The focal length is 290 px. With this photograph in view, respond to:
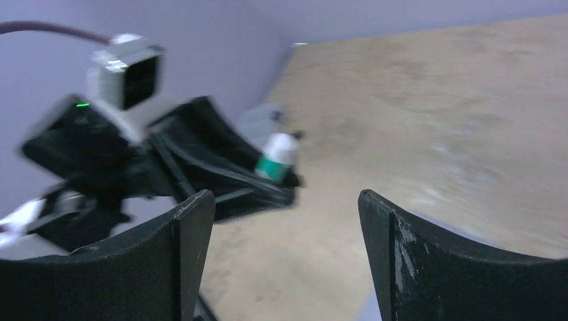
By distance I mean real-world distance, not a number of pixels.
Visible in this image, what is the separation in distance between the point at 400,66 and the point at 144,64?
0.50 meters

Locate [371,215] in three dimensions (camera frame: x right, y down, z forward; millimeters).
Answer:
(39, 24, 127)

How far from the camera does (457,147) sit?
42.5cm

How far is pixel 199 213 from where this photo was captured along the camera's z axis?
0.12m

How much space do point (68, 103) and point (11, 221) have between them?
0.538ft

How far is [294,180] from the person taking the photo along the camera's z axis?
25.2 cm

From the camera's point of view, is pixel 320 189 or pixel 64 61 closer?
pixel 320 189

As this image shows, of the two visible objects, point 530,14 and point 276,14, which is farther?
point 276,14

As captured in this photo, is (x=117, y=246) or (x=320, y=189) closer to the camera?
(x=117, y=246)

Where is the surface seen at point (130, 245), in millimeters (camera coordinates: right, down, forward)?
(-43, 24, 82)

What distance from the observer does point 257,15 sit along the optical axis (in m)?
0.83

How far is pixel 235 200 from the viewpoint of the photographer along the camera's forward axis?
9.83 inches

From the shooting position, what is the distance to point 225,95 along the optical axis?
32.68 inches

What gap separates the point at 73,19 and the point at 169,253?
0.72 meters

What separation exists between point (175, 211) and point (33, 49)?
685 millimetres

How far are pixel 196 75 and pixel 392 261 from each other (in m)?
0.77

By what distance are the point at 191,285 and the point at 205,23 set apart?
0.77 metres

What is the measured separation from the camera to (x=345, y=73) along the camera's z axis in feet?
2.22

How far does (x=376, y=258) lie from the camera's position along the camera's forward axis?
0.12 m

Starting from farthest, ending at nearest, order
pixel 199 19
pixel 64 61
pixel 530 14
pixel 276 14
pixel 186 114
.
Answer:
pixel 276 14
pixel 199 19
pixel 64 61
pixel 530 14
pixel 186 114

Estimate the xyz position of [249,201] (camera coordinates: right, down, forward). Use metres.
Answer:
(-0.029, 0.034, 0.246)

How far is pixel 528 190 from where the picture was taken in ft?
1.13

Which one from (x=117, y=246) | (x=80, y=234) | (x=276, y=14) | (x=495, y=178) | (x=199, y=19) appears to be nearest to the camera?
(x=117, y=246)
